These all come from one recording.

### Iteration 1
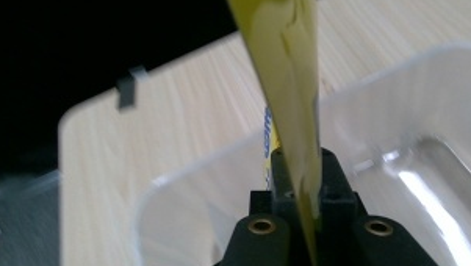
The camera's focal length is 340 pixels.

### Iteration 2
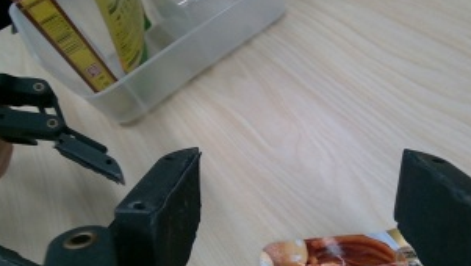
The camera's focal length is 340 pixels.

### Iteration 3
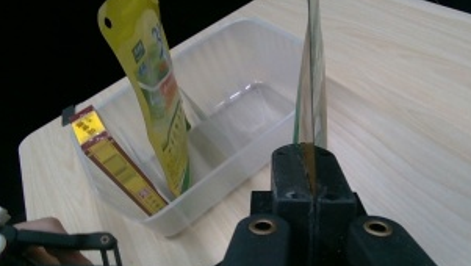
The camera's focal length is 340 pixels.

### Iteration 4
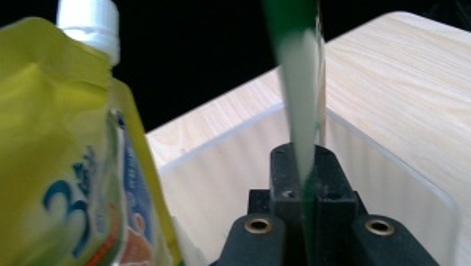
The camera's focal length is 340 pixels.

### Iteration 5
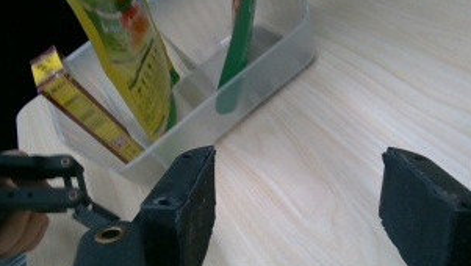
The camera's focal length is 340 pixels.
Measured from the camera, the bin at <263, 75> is 0.304 m away.
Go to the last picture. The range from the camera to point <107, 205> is 0.341 m.
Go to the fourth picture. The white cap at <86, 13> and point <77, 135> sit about 0.047 m from each other.
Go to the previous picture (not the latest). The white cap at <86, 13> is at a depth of 0.127 m.
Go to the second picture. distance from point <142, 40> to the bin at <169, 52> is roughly 0.057 m
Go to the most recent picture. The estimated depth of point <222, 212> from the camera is 0.275 m.
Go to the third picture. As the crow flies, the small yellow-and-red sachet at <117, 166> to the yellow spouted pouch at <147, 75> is 0.085 m.
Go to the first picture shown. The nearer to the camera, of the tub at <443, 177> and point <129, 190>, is the tub at <443, 177>.
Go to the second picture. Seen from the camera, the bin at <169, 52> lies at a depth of 0.299 m.
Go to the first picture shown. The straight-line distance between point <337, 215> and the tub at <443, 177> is 0.219 m.
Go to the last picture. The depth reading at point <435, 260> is 0.070 m.
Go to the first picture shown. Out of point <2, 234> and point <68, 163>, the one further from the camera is point <2, 234>.
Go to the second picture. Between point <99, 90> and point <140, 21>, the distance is 0.081 m.
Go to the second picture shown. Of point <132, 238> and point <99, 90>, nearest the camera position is point <132, 238>.
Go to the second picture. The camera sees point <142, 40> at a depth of 0.341 m.
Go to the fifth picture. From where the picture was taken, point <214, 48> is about 0.413 m away.
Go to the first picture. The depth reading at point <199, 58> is 0.401 m.
